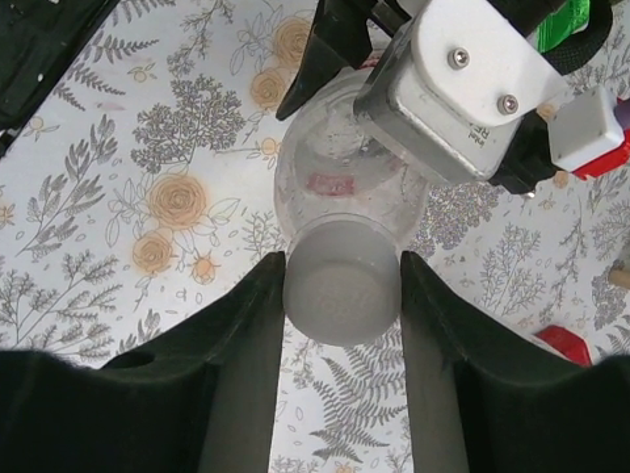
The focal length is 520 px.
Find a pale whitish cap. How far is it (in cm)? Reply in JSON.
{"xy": [343, 267], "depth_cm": 12.7}
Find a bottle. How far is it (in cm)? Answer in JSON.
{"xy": [349, 201], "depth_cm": 16.4}
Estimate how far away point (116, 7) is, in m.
0.347
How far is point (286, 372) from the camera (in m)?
0.419
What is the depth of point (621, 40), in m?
0.496
